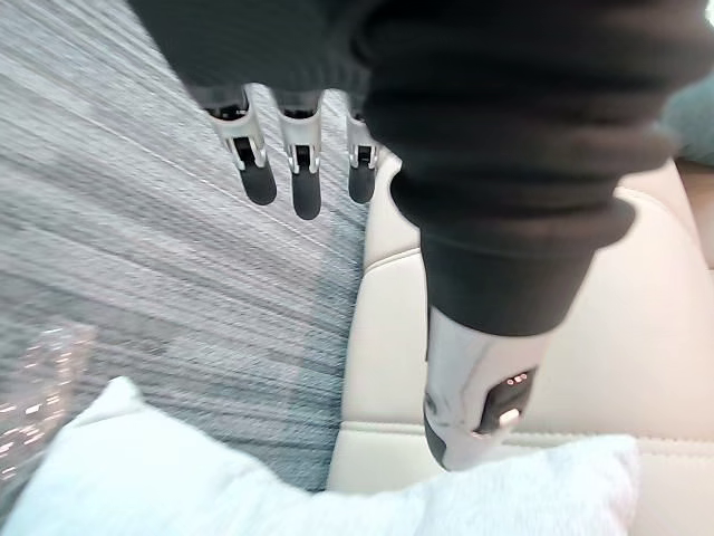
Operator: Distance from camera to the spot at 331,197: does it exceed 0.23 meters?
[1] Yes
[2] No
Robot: 1
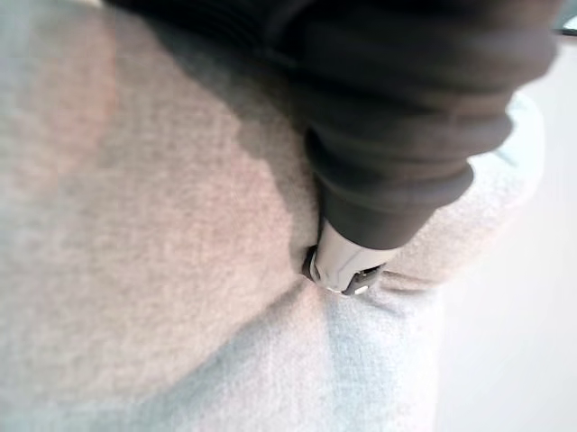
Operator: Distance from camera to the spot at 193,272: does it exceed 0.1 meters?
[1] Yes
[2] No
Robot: 2
